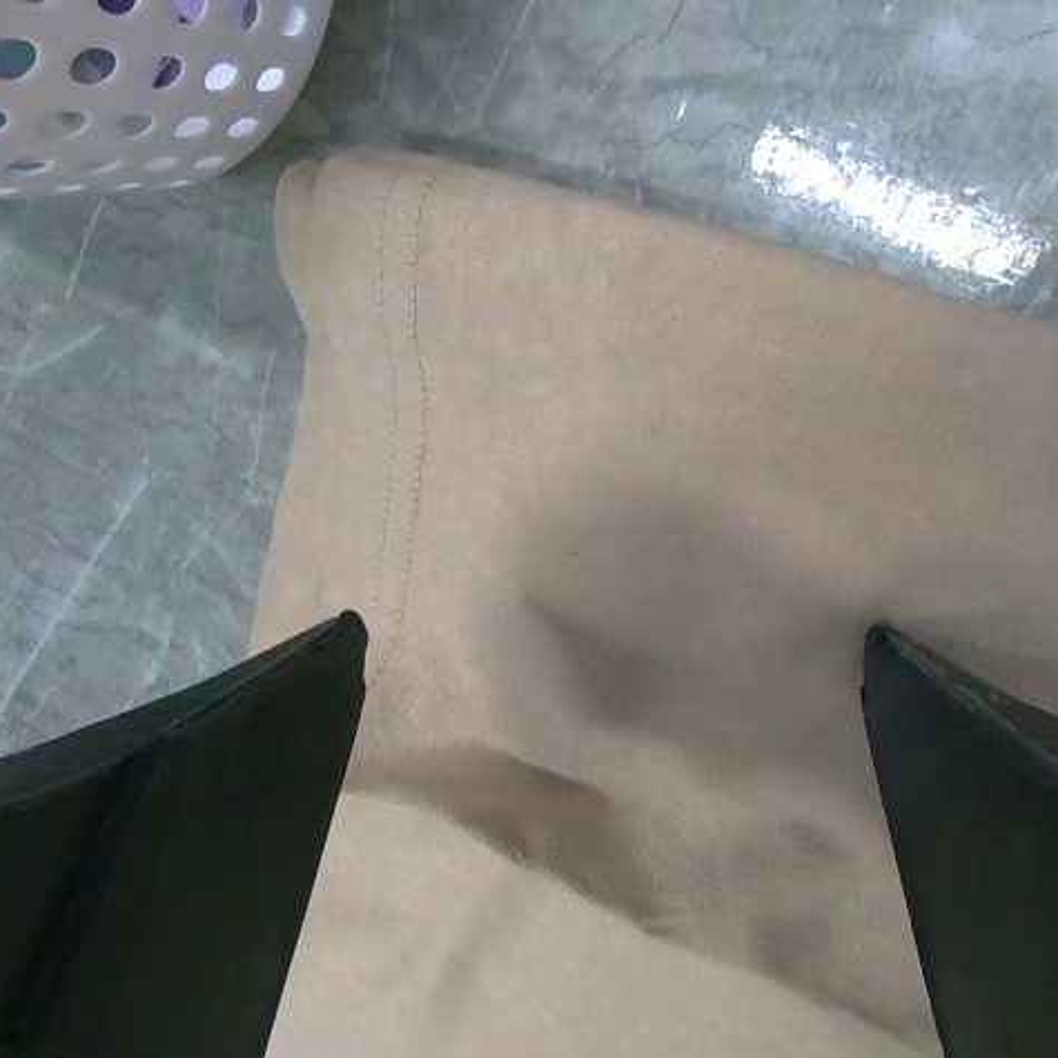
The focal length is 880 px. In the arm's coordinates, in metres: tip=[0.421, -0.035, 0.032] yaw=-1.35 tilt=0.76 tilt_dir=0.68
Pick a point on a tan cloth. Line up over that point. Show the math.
Tan cloth: at (629, 457)
Spot straight below the gripper: (656, 613)
Error right in the image ~ -0.006 m
Error up in the image ~ 0.030 m
Image right, in the arm's axes = (cos(yaw), sin(yaw)) = (cos(-1.35), sin(-1.35)) = (0.219, -0.976)
Image up, in the arm's axes = (-sin(yaw), cos(yaw)) = (0.976, 0.219)
Move = error right * image right + error up * image up = -0.006 * (0.219, -0.976) + 0.030 * (0.976, 0.219) = (0.028, 0.012) m
Goal = tip + move = (0.421, -0.035) + (0.028, 0.012) = (0.449, -0.023) m
Distance to move = sqrt(0.028**2 + 0.012**2) = 0.030 m
Lined up before moving (within 0.02 m)? 0.030 >= 0.02, so no
